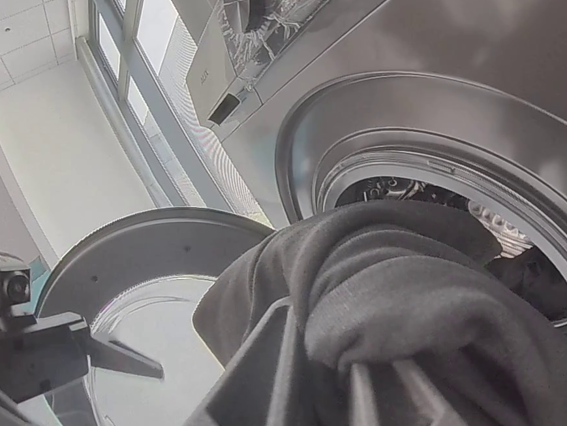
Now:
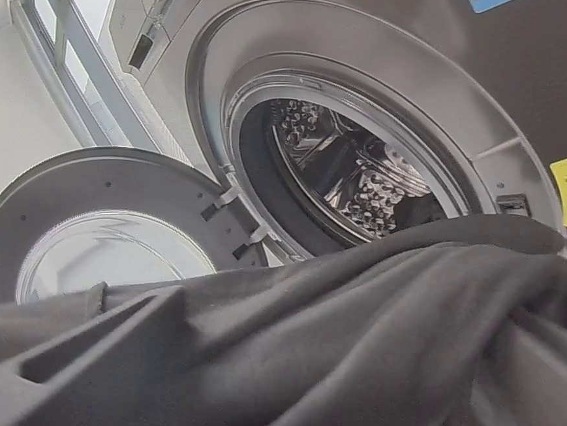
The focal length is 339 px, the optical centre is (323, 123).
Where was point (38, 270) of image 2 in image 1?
[111, 331]
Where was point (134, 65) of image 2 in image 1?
[214, 120]
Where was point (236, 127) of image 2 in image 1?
[332, 199]
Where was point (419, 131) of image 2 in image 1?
[563, 222]
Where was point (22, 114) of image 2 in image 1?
[84, 146]
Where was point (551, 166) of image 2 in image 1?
out of view
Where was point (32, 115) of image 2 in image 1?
[94, 148]
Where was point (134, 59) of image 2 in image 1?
[215, 115]
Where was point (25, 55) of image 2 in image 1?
[89, 90]
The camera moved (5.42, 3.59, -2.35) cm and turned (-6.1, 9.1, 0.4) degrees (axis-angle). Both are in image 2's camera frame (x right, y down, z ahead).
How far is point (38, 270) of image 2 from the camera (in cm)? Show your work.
Same point in image 1: (111, 331)
Lens distortion: too large to triangulate
Estimated depth ≈ 34.2 cm
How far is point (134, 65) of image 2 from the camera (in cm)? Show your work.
Same point in image 1: (214, 120)
Lens distortion: too large to triangulate
Estimated depth ≈ 46.7 cm
